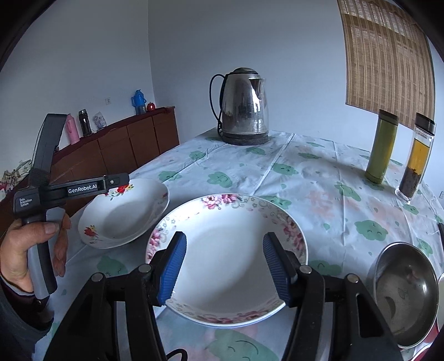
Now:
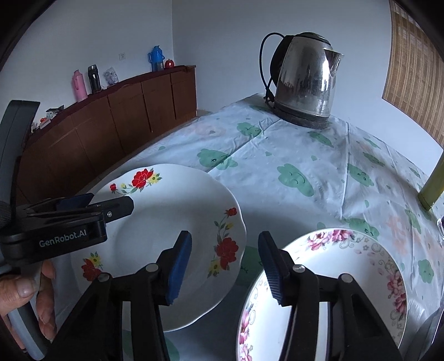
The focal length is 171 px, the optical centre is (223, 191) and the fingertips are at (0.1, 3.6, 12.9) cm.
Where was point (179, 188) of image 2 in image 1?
[142, 190]
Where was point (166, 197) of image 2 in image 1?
[135, 196]
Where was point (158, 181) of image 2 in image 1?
[131, 188]
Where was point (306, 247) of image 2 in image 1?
[203, 206]
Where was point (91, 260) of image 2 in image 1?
[90, 228]
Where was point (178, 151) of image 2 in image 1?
[146, 174]
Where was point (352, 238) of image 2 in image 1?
[239, 199]
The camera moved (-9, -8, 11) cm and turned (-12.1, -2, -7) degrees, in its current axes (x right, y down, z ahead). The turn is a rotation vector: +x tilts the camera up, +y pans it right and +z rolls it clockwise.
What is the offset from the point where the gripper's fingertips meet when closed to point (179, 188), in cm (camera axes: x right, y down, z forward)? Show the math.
Match in image 1: (142, 190)
Lens distortion: small
Without the rotation = (142, 190) rotated by (12.1, 2, 7) degrees = (150, 144)
Parallax in y = 144 − 188 = -44 px
Pixels from centre = 144 − 191 = -47 px
Depth = (focal length × move down − pixels from centre × move ahead) ÷ parallax = (171 × (-8) − (-47) × 11) ÷ (-44) = (-1368 − (-517)) ÷ (-44) = -851 ÷ (-44) = 19.3 cm
Right of the camera ≈ -5.2 cm
Down from the camera ≈ -0.3 cm
From the fingertips = (right, down, depth) − fingertips = (-5.2, -0.3, 19.3) − (0.1, 3.6, 12.9) = (-5.3, -3.9, 6.4) cm
Would the fingertips close on that exact spot? no
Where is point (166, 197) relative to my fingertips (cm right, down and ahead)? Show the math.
Match in image 1: (135, 196)
Lens distortion: small
Without the rotation = (135, 196) rotated by (12.1, 2, 7) degrees = (143, 149)
Parallax in y = 149 − 197 = -48 px
Pixels from centre = 149 − 191 = -42 px
Depth = (focal length × move down − pixels from centre × move ahead) ÷ parallax = (171 × (-8) − (-42) × 11) ÷ (-48) = (-1368 − (-462)) ÷ (-48) = -906 ÷ (-48) = 18.9 cm
Right of the camera ≈ -6.7 cm
Down from the camera ≈ 0.7 cm
From the fingertips = (right, down, depth) − fingertips = (-6.7, 0.7, 18.9) − (0.1, 3.6, 12.9) = (-6.8, -2.9, 6.0) cm
Would the fingertips close on that exact spot? no
